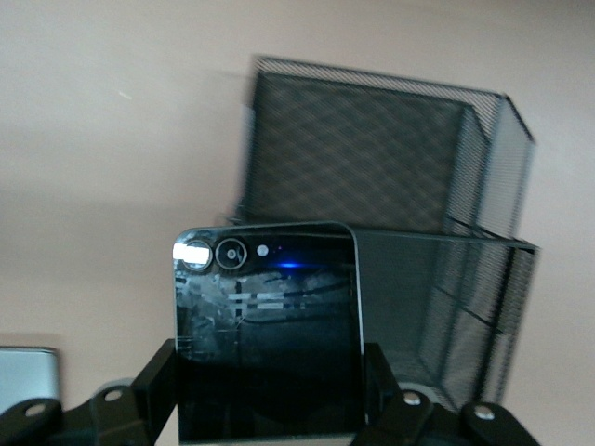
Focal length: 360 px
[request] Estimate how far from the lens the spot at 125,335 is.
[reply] 426mm.
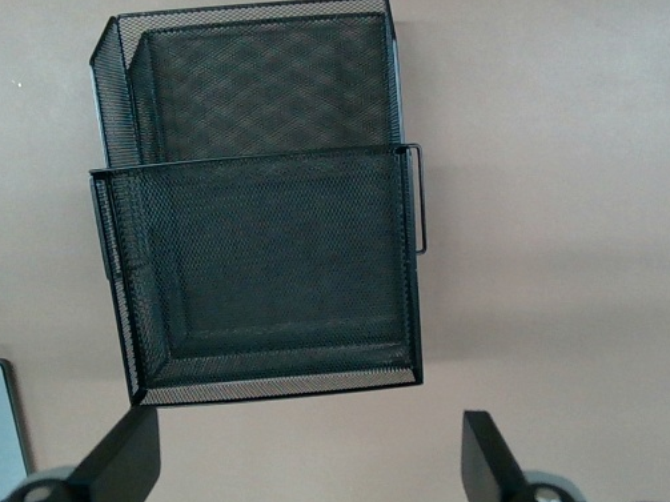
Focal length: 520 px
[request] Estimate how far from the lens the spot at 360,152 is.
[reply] 412mm.
